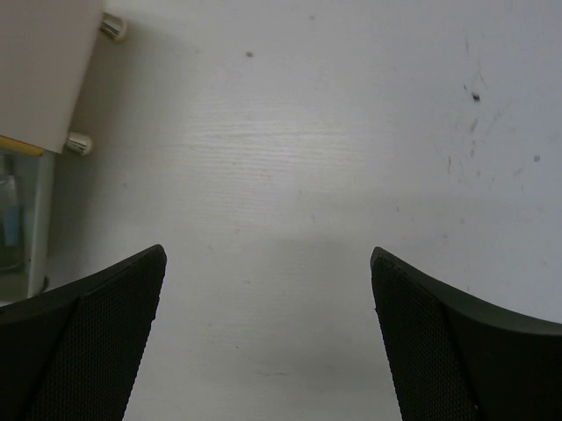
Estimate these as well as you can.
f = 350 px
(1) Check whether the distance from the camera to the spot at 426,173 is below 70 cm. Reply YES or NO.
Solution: YES
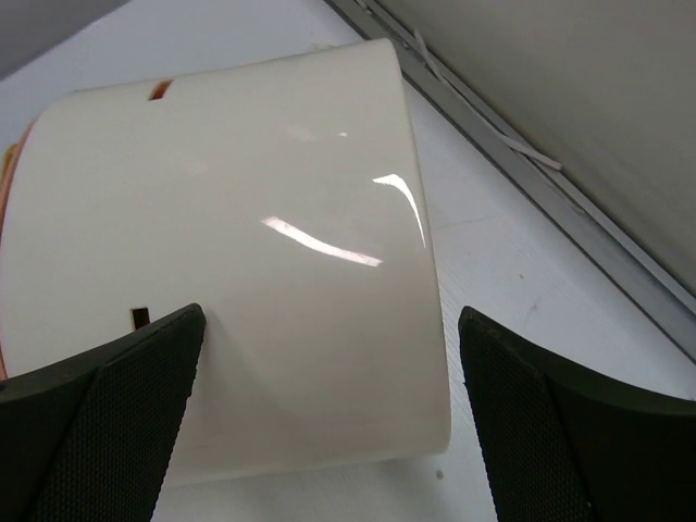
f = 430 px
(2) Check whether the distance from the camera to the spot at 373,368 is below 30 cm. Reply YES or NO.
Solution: YES
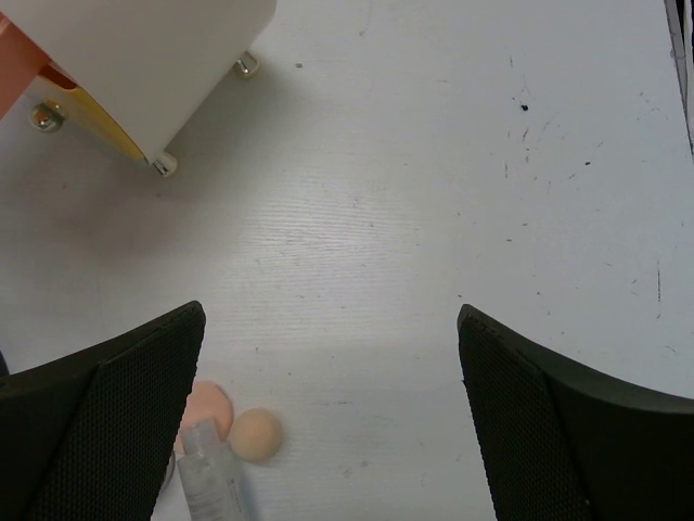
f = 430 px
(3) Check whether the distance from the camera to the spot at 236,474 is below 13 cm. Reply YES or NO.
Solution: NO
